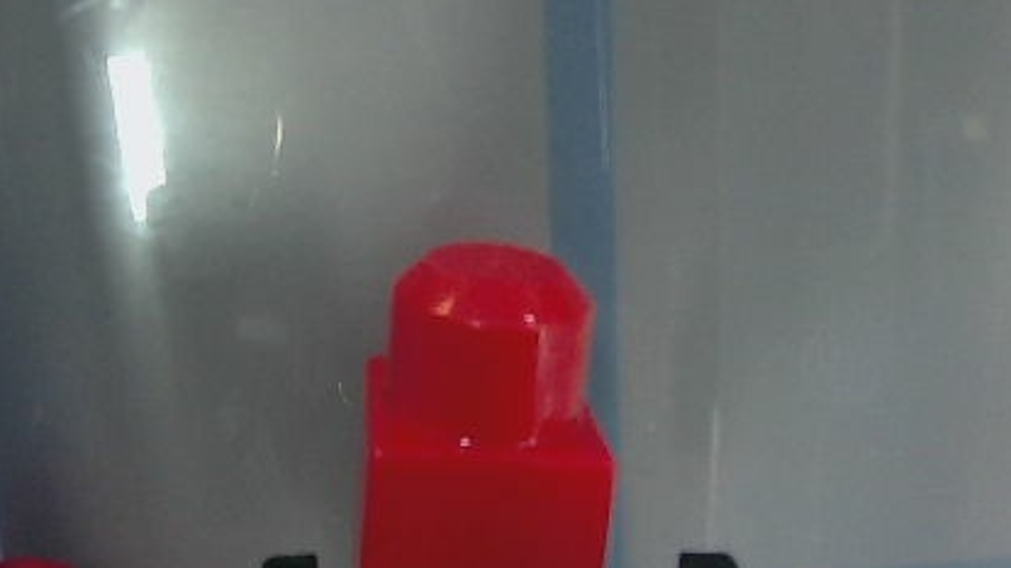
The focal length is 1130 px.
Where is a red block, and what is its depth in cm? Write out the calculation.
Position in the image: (490, 464)
Edge pixels: (366, 476), (612, 488)
Size in the image = sqrt((612 - 366)^2 + (488 - 476)^2) = 246 px
Real size: about 3.0 cm
Depth = focal length * real size / size in the image = 1130 * 3.0 / 246 = 13.8 cm
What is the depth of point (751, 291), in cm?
17.2
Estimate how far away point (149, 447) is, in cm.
17.2
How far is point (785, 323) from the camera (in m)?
0.174
